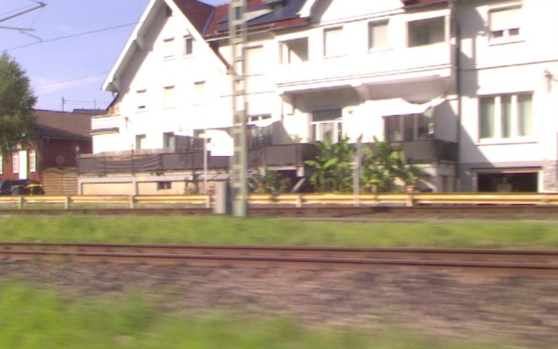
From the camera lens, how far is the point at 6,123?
1984 inches

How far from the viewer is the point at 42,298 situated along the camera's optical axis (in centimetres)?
737

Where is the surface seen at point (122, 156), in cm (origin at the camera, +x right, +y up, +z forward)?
(-874, 95, 3606)

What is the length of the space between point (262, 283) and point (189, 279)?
1.01 m

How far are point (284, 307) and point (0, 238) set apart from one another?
952 cm

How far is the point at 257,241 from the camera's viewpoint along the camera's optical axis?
442 inches

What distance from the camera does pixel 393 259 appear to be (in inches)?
341

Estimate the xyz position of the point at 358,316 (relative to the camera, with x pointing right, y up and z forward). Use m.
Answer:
(0.72, -1.24, 5.82)

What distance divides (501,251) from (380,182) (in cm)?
1949

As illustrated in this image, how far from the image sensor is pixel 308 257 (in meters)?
9.16

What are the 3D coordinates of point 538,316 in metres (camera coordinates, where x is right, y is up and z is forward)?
(2.16, -1.13, 5.34)

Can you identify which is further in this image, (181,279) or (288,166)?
(288,166)

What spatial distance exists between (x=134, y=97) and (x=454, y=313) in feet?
120

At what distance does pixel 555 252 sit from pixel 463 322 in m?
2.88

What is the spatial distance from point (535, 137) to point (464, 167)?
317 centimetres

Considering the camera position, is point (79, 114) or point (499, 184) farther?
point (79, 114)

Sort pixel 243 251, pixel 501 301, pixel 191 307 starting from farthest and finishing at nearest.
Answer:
pixel 243 251 > pixel 191 307 > pixel 501 301

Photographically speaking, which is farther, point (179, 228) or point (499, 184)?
point (499, 184)

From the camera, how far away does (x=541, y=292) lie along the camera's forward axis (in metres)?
5.69

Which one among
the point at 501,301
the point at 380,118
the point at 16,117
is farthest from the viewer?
the point at 16,117

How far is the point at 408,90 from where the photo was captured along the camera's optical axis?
3033 centimetres

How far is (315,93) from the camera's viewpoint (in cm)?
3292

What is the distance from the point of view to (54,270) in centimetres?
857
